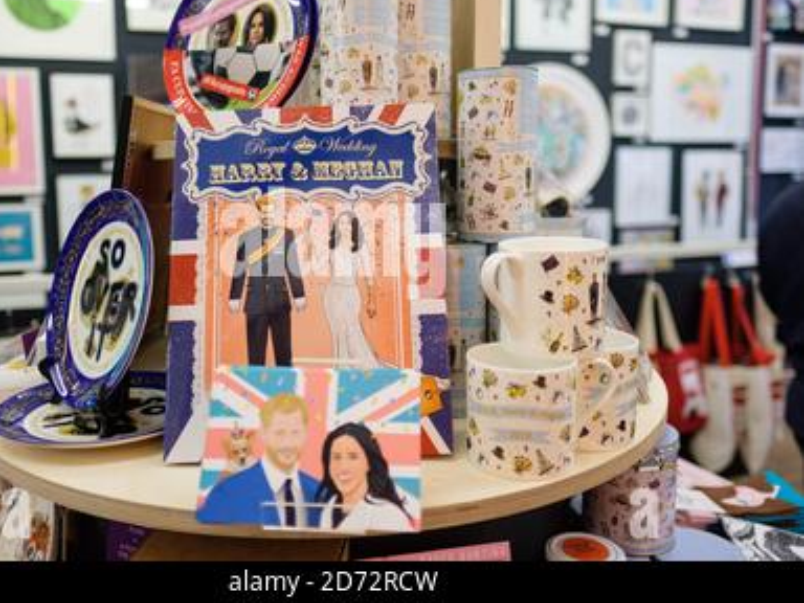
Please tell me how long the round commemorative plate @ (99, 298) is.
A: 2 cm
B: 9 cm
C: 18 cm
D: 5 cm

C

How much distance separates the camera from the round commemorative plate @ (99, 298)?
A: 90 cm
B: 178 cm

A

